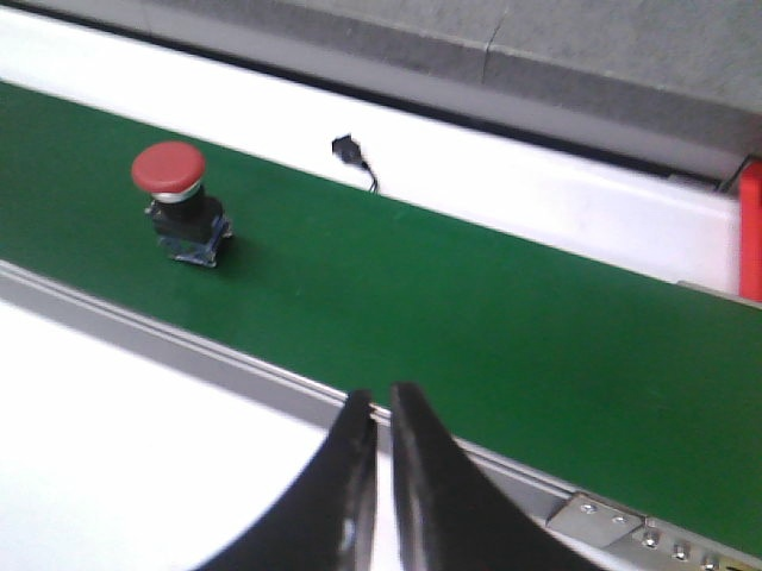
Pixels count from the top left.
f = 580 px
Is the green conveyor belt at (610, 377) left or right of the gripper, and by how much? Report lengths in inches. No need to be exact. right 5
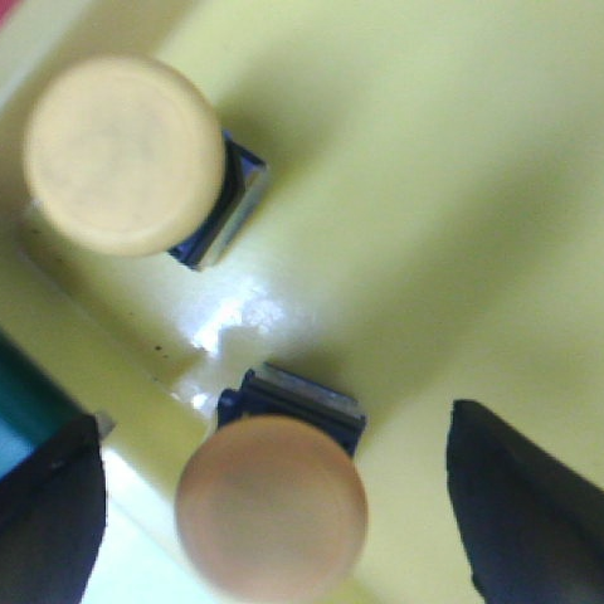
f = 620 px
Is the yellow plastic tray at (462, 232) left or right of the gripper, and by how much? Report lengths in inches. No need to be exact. right 2
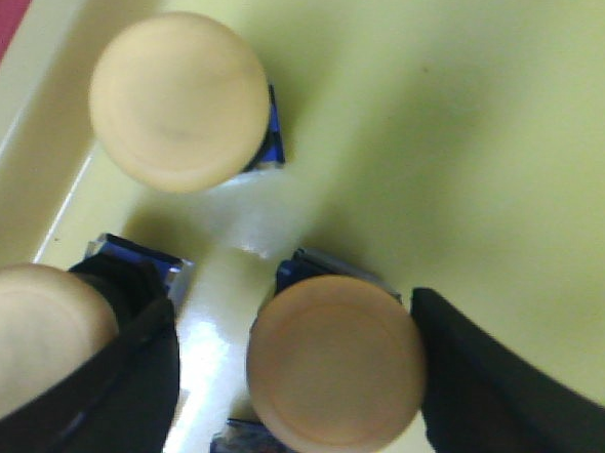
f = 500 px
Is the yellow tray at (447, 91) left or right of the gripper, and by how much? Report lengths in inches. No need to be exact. right 2
